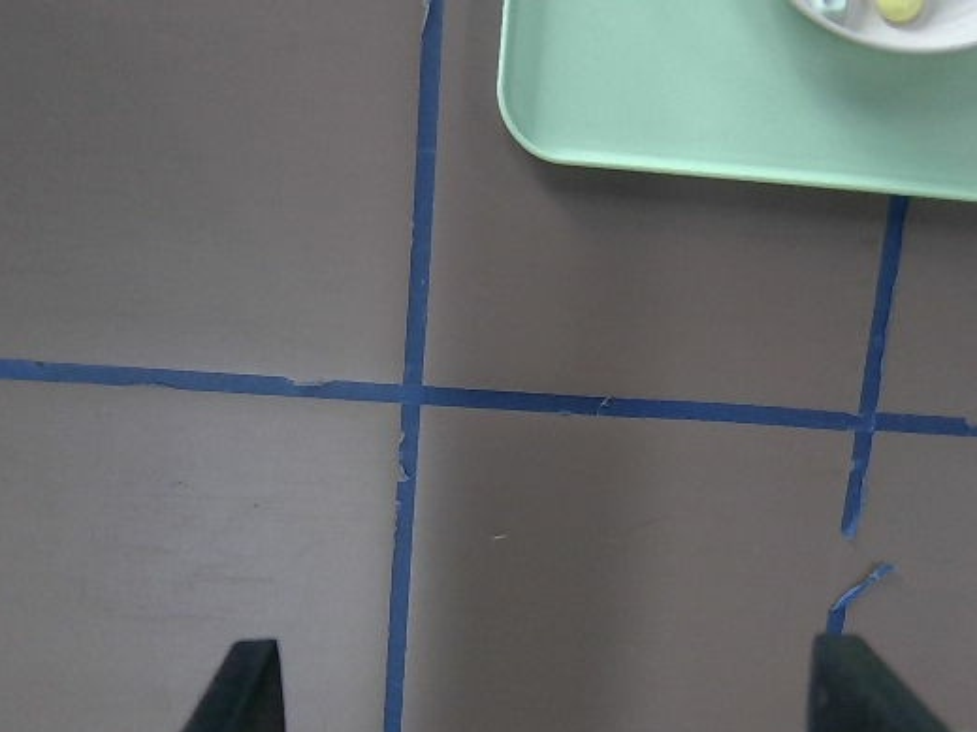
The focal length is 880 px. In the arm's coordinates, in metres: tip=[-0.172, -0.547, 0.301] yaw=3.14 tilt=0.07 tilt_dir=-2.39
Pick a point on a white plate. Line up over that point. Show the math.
White plate: pixel (919, 38)
Going straight down, the gripper lands at: (485, 433)
Error right in the image: about 0.210 m
Error up in the image: about 0.187 m
Image right, in the arm's axes = (cos(yaw), sin(yaw)) = (cos(3.14), sin(3.14)) = (-1.000, 0.002)
Image up, in the arm's axes = (-sin(yaw), cos(yaw)) = (-0.002, -1.000)
Move = error right * image right + error up * image up = 0.210 * (-1.000, 0.002) + 0.187 * (-0.002, -1.000) = (-0.210, -0.187) m
Goal = tip + move = (-0.172, -0.547) + (-0.210, -0.187) = (-0.382, -0.734) m
Distance to move = sqrt((-0.210)^2 + (-0.187)^2) = 0.281 m
Lined up before the move (within 0.02 m)? 0.281 >= 0.02, so no
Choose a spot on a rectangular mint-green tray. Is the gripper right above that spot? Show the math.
Rectangular mint-green tray: pixel (735, 89)
Going straight down, the gripper lands at: (485, 433)
Error right in the image: about 0.124 m
Error up in the image: about 0.166 m
Image right, in the arm's axes = (cos(yaw), sin(yaw)) = (cos(3.14), sin(3.14)) = (-1.000, 0.002)
Image up, in the arm's axes = (-sin(yaw), cos(yaw)) = (-0.002, -1.000)
Move = error right * image right + error up * image up = 0.124 * (-1.000, 0.002) + 0.166 * (-0.002, -1.000) = (-0.124, -0.166) m
Goal = tip + move = (-0.172, -0.547) + (-0.124, -0.166) = (-0.296, -0.713) m
Distance to move = sqrt((-0.124)^2 + (-0.166)^2) = 0.207 m
Lined up (within 0.02 m)? 0.207 >= 0.02, so no
